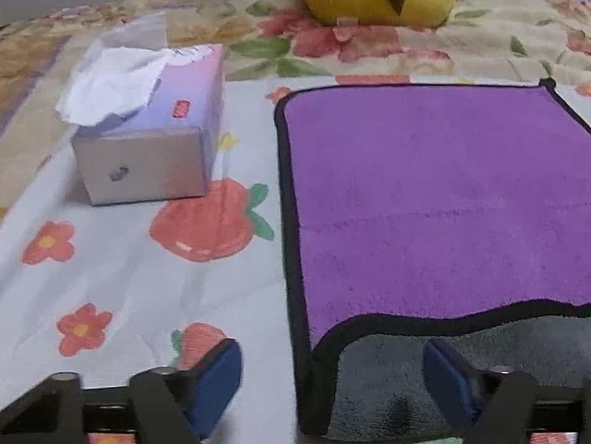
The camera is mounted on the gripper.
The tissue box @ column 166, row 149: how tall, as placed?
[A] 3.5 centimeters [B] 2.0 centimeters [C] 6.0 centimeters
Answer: [C]
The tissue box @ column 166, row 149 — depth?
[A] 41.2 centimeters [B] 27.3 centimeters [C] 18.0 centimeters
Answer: [B]
